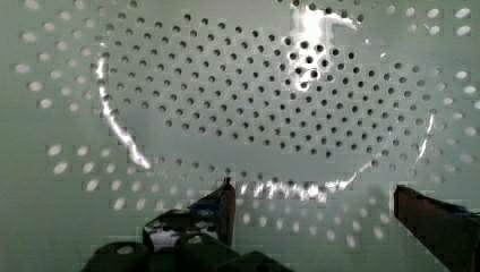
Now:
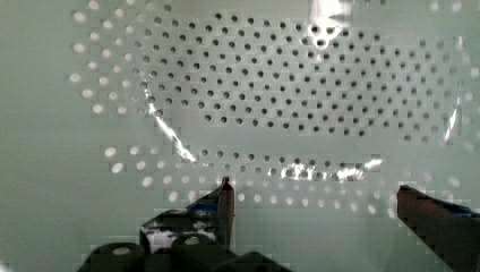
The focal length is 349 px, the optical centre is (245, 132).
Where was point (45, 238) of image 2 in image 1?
out of view
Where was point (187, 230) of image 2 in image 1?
on the gripper
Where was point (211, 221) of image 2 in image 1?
on the gripper
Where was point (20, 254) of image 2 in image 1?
out of view
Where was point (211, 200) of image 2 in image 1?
on the gripper
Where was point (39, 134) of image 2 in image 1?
out of view
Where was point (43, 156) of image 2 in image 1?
out of view
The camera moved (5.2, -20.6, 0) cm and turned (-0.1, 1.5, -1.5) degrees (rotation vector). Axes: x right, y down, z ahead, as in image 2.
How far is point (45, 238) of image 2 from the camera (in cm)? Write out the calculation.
Match in image 1: out of view, so can't triangulate
Estimated depth ≈ 19.6 cm
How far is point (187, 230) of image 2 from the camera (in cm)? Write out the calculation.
Match in image 1: it moves with the camera, so can't triangulate
Estimated depth ≈ 11.1 cm
